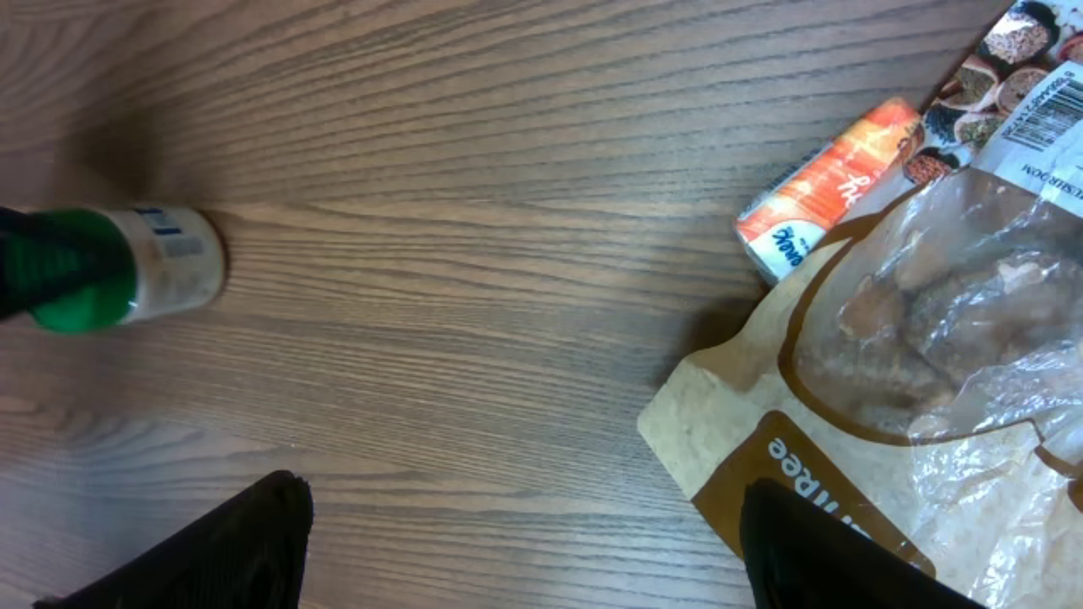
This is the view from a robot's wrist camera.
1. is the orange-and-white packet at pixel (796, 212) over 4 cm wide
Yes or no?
No
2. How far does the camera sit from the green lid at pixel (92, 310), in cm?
It's about 27.5 cm away.
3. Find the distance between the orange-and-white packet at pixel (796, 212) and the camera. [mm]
Estimated at 221 mm.
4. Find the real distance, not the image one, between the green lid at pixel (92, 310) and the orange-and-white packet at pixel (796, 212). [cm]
Best guess: 33.7 cm.
